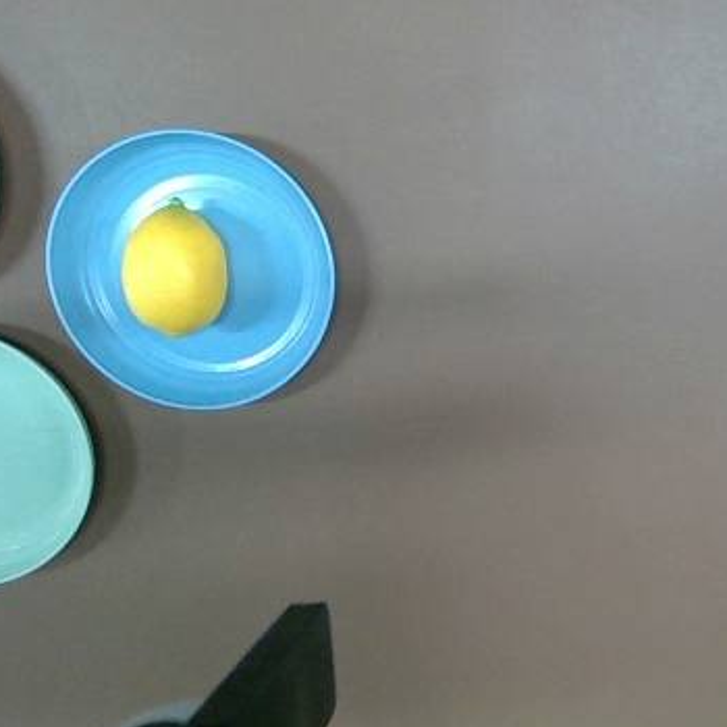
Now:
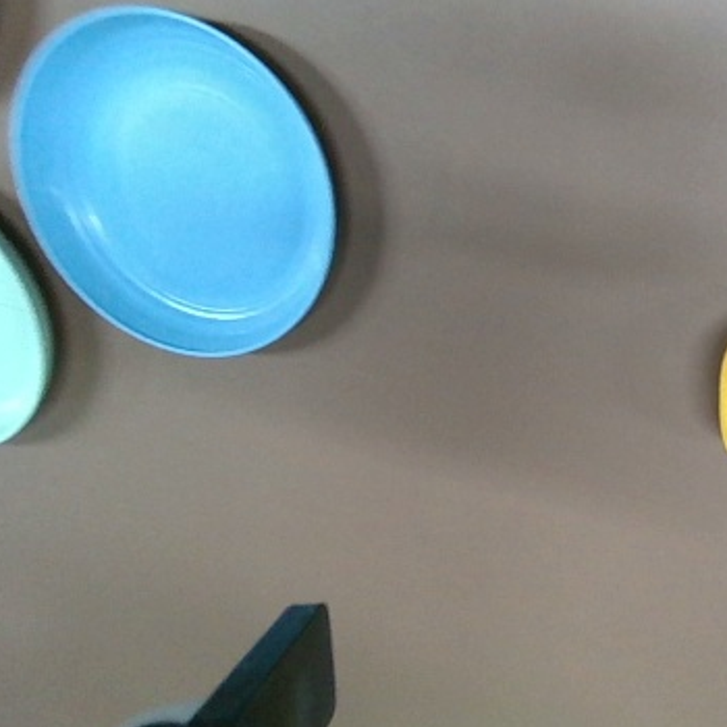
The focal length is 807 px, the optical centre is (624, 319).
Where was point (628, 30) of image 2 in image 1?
[517, 62]
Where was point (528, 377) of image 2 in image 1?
[509, 342]
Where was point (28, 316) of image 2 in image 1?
[66, 429]
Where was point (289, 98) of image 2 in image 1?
[278, 171]
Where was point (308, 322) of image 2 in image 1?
[319, 357]
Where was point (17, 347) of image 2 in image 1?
[57, 463]
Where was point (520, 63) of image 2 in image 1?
[446, 105]
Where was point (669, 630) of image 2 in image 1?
[676, 523]
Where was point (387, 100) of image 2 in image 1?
[351, 159]
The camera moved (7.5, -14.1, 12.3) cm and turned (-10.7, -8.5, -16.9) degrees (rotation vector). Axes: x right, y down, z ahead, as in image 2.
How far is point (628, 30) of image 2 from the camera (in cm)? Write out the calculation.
In image 1: (517, 62)
Lens distortion: small
Corrected for the turn = (517, 62) rotated by (10.7, 8.5, 16.9) degrees = (741, -118)
Disparity in y = -118 - 30 = -148 px
Pixels from centre = -118 - 319 = -437 px
Depth = (focal length * move down - pixels from centre * move ahead) / disparity = (807 * (-14.1) - (-437) * 12.3) / (-148) = (-11378.7 - (-5375.1)) / (-148) = -6003.6 / (-148) = 40.6 cm
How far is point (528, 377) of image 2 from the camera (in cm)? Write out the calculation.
In image 1: (509, 342)
Lens distortion: small
Corrected for the turn = (509, 342) rotated by (10.7, 8.5, 16.9) degrees = (648, 175)
Disparity in y = 175 - 377 = -202 px
Pixels from centre = 175 - 319 = -144 px
Depth = (focal length * move down - pixels from centre * move ahead) / disparity = (807 * (-14.1) - (-144) * 12.3) / (-202) = (-11378.7 - (-1771.2)) / (-202) = -9607.5 / (-202) = 47.6 cm
